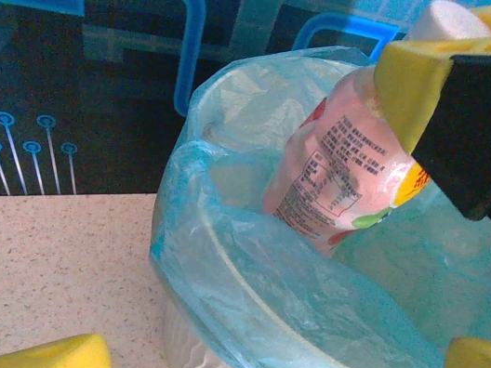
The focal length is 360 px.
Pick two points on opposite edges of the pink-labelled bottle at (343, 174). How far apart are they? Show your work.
True size ≈ 6.2 cm
Opposite edges: (305, 121), (377, 221)
Size in the image = sqrt((377 - 305)^2 + (221 - 121)^2) = 123 px
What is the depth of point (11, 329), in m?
0.37
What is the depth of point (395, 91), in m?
0.13
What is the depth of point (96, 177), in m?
0.47
